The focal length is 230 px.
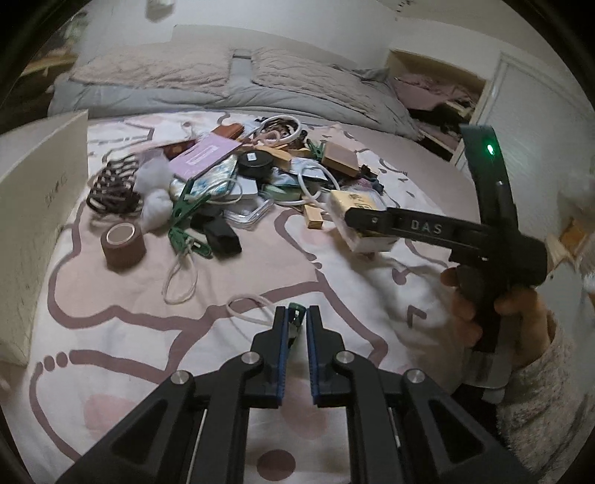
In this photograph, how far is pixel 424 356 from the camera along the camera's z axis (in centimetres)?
16.8

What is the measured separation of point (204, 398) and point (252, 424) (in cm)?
7.2

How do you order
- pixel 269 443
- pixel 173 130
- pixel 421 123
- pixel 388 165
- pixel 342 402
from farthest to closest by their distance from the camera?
pixel 421 123
pixel 388 165
pixel 173 130
pixel 269 443
pixel 342 402

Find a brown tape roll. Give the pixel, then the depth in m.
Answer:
(123, 245), 0.152 m

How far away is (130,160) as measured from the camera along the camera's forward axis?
212 millimetres

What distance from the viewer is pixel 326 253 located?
0.241m

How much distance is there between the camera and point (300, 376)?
0.138 metres

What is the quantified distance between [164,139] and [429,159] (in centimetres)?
105.7

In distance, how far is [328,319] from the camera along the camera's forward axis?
0.174 m

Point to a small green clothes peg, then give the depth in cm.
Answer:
(294, 317), 15.2 cm

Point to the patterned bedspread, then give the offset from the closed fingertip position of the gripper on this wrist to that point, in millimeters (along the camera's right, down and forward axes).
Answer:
(123, 309), offset (-132, 6, 5)

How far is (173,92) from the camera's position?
1.894ft

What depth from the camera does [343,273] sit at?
22.2cm

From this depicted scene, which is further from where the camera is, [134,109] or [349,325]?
[134,109]

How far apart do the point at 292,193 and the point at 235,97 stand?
71.7 centimetres

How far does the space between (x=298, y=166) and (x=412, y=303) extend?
0.752 feet

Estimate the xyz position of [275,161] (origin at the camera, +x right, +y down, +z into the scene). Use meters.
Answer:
(-0.027, -0.129, 0.294)

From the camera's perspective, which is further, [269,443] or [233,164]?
[233,164]

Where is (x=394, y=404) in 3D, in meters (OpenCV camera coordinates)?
(0.034, 0.050, 0.060)

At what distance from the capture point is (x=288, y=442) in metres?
0.106
